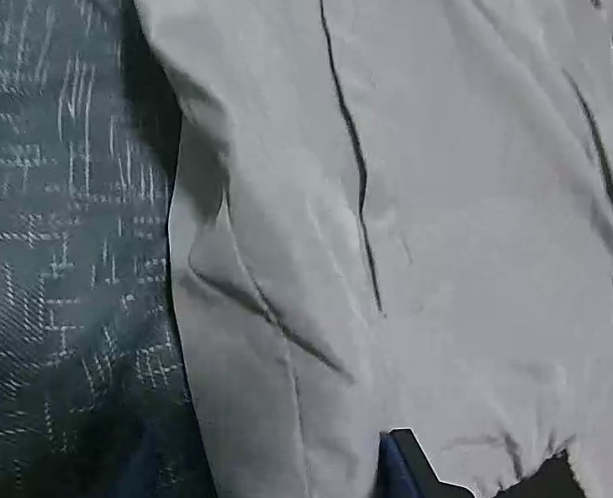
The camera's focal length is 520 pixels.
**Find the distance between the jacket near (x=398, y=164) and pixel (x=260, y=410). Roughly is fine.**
roughly 4 in

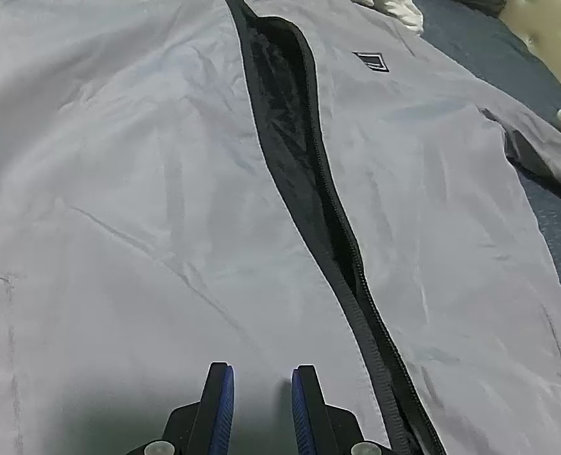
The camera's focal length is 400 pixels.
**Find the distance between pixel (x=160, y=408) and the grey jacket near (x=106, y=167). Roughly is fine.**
roughly 4 in

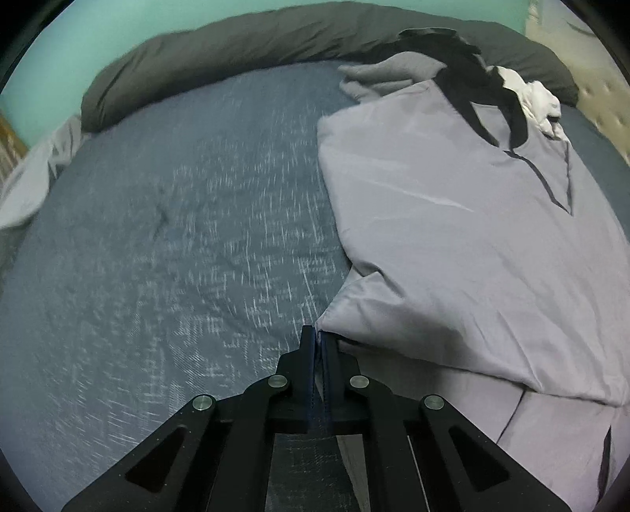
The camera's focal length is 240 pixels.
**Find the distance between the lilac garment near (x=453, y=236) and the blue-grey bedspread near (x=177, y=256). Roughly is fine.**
roughly 8 in

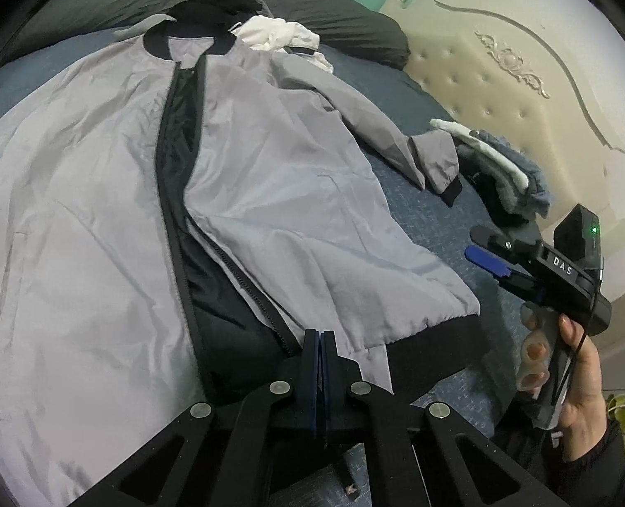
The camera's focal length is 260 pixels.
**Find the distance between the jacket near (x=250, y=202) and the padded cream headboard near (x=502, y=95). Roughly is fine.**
roughly 41 in

